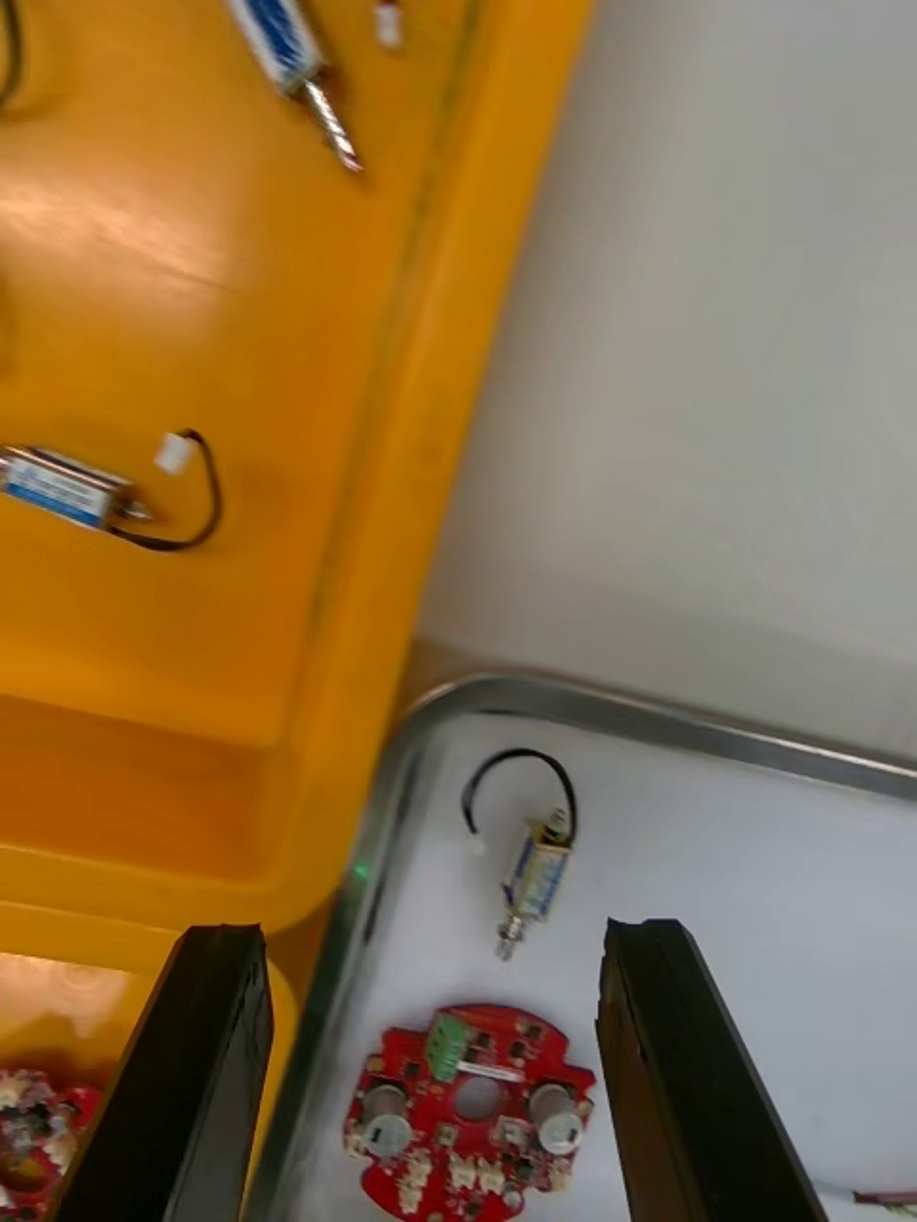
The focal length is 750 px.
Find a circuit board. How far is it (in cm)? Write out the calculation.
Position in the image: (472, 1114)
Endpoints: (348, 1113), (589, 1113)
Apparent size = 589 - 348 = 241 px
Real size ~ 9.3 cm
Depth = focal length * real size / apparent size = 750 * 9.3 / 241 = 28.9 cm
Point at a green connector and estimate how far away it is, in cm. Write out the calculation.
Position in the image: (447, 1041)
Endpoints: (434, 1077), (455, 1018)
Apparent size = sqrt((455 - 434)**2 + (1077 - 1018)**2) = 63 px
Real size ~ 2.3 cm
Depth = focal length * real size / apparent size = 750 * 2.3 / 63 = 27.4 cm
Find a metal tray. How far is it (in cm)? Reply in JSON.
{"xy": [383, 863], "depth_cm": 25.6}
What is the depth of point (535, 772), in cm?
25.6
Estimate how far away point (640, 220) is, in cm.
22.3
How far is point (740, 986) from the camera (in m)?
0.290
